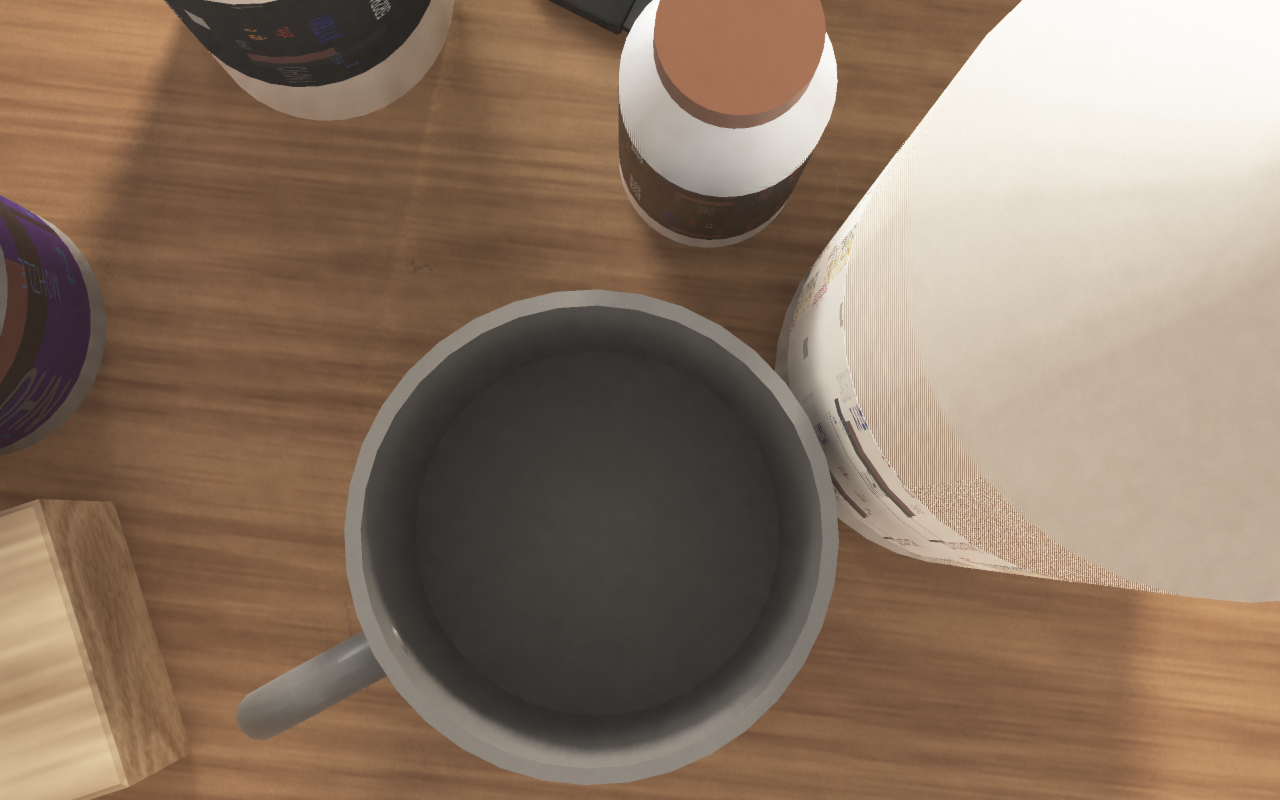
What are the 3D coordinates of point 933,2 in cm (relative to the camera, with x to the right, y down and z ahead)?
(7.0, -9.5, 51.3)

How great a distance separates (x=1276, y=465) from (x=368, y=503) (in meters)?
0.200

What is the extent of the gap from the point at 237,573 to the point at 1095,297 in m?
0.302

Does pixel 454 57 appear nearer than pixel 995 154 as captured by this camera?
No

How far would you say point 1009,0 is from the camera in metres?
0.513

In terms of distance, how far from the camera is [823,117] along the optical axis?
41.3cm

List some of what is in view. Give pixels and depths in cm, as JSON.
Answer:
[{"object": "mug", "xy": [580, 542], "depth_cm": 50.0}]

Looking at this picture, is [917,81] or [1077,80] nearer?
[1077,80]

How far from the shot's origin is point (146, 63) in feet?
1.673

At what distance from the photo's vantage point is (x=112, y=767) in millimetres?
434

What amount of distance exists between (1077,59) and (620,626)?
0.266 metres

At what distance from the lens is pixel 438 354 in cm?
39.6

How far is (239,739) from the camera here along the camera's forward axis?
501 mm

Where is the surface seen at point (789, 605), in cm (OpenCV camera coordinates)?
(3.0, 4.2, 43.8)

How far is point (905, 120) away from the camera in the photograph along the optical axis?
1.676ft

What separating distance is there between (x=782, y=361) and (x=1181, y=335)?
250 mm

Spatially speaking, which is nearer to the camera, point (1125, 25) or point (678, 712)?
point (1125, 25)

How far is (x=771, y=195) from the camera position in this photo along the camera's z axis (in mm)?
444
